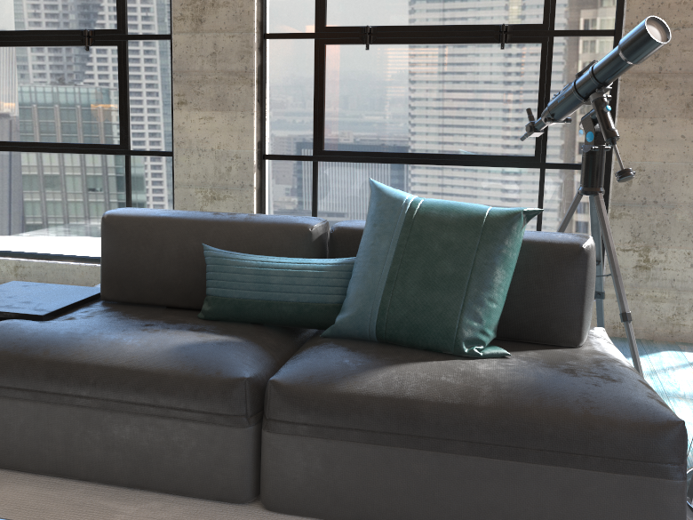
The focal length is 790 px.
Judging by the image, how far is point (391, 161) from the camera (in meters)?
4.03

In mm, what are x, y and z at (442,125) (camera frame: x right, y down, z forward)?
(477, -671, 3950)

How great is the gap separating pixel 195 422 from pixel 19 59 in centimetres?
318

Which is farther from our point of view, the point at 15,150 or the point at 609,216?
the point at 15,150

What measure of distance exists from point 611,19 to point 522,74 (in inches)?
18.2

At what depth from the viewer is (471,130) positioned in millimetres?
3923

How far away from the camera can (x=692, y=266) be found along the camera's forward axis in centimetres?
373

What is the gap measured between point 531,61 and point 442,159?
63cm

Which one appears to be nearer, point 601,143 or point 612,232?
point 601,143

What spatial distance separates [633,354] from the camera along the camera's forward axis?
9.97ft

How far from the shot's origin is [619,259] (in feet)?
12.5

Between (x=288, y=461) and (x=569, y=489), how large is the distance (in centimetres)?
69

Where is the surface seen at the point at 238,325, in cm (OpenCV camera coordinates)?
(-33, 20, 242)

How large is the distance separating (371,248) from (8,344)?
1.09m

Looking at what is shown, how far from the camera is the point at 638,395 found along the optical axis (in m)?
1.95

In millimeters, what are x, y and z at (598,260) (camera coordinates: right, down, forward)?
(1068, 0, 3380)

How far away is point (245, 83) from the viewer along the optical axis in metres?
4.07

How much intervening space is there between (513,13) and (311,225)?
1863 mm

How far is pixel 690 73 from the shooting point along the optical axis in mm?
3594

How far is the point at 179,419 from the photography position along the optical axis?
6.86ft

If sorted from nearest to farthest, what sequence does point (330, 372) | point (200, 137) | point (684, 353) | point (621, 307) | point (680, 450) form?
point (680, 450)
point (330, 372)
point (621, 307)
point (684, 353)
point (200, 137)

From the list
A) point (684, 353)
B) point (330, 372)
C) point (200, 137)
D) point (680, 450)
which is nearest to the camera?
point (680, 450)
